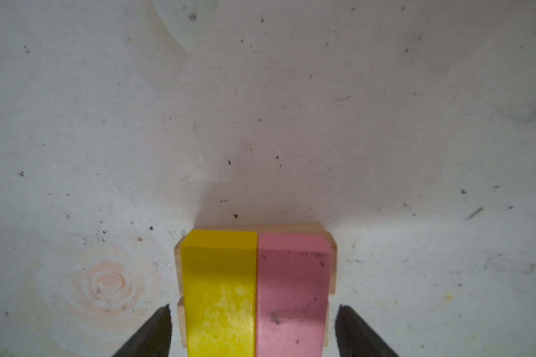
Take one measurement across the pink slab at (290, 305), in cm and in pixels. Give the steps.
Real span ≈ 2.8 cm
Opposite edges: (256, 305), (327, 307)
Apparent span = sqrt((327 - 256)^2 + (307 - 305)^2) = 71 px
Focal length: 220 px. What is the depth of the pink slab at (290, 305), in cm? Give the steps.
Depth = focal length * real span / apparent span = 220 * 2.8 / 71 = 8.7 cm
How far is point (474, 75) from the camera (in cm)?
10.6
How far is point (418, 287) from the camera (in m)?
0.13
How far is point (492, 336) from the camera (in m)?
0.14
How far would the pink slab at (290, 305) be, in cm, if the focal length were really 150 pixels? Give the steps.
Depth = focal length * real span / apparent span = 150 * 2.8 / 71 = 5.9 cm
